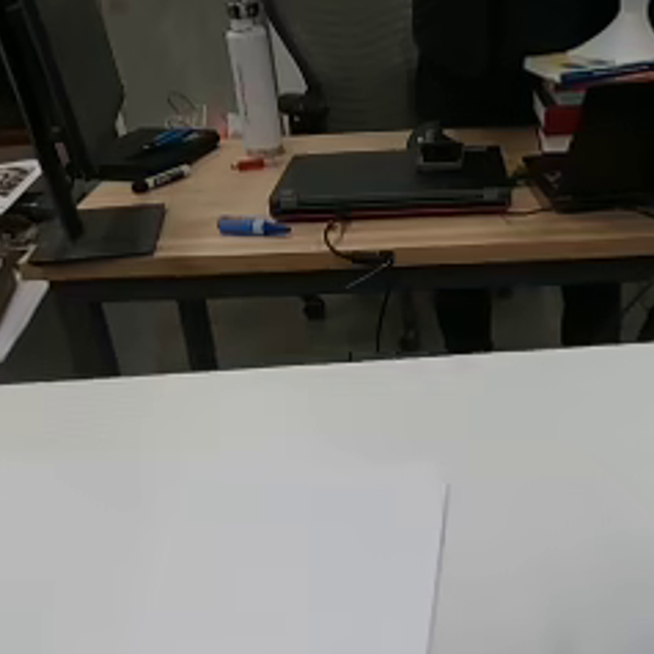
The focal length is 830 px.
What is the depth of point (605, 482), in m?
0.54
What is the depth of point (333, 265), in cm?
115.2
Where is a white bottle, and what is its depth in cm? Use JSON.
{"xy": [251, 48], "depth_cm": 140.3}
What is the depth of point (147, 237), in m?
1.20
